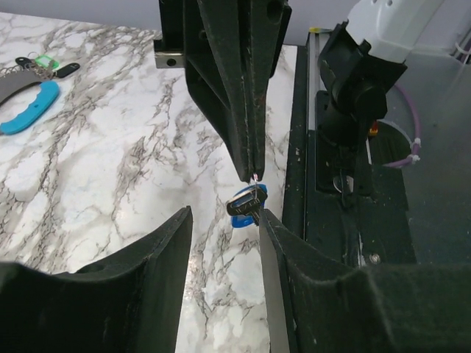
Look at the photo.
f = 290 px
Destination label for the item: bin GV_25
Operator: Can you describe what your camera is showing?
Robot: Black gripper fingers and other black robot parts are over a white marble-patterned surface, with a small blue and dark object near the middle and a dark area on the right.
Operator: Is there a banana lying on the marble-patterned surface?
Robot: No, there isn't.
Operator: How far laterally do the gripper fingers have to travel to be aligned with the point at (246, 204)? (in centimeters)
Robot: right by 1.1
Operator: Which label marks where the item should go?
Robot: Bin GV_25
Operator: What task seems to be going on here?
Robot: Robot grippers seem to be handling or passing a small blue and dark object.
